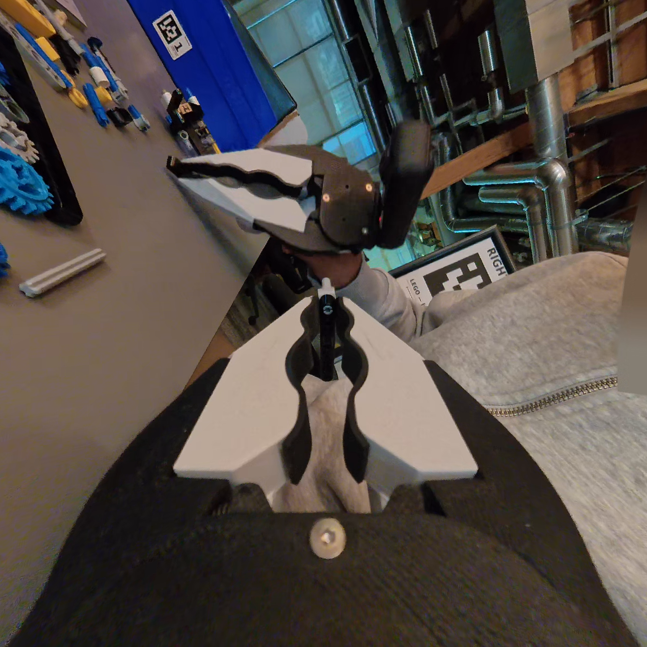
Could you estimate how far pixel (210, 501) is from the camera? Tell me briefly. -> It's about 2.3 inches away.
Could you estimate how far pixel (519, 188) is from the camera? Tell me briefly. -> It's about 103.3 inches away.
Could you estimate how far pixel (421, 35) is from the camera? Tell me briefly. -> It's about 149.3 inches away.
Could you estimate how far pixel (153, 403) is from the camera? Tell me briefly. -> It's about 4.5 inches away.
